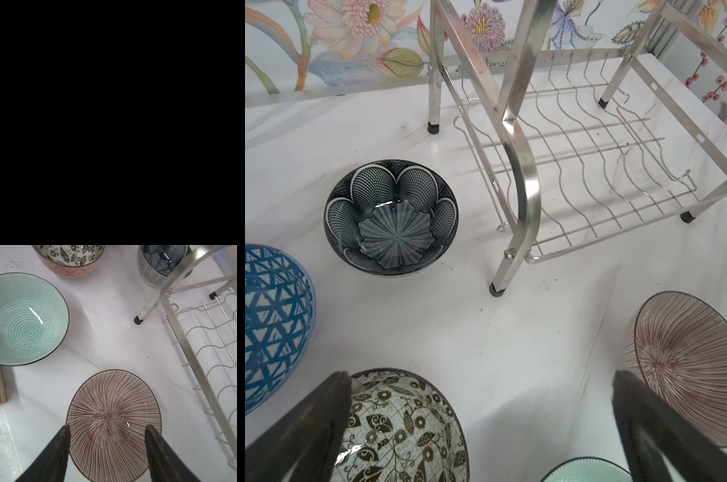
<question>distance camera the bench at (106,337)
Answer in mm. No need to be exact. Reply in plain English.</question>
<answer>Along the camera's viewing axis, the bench at (106,337) is 239 millimeters out.</answer>
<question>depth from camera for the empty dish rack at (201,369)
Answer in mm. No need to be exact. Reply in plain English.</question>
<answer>Measured from the camera, the empty dish rack at (201,369) is 175 millimeters away.</answer>
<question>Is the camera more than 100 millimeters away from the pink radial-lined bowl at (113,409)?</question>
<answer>Yes.</answer>
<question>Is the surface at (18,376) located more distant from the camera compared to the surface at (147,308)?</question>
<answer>No.</answer>
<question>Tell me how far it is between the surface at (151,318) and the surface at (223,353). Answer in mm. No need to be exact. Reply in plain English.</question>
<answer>A string stretched from the surface at (151,318) to the surface at (223,353) would measure 186 millimeters.</answer>
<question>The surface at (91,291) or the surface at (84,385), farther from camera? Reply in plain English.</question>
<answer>Depth comparison of the surface at (91,291) and the surface at (84,385): the farther is the surface at (91,291).</answer>
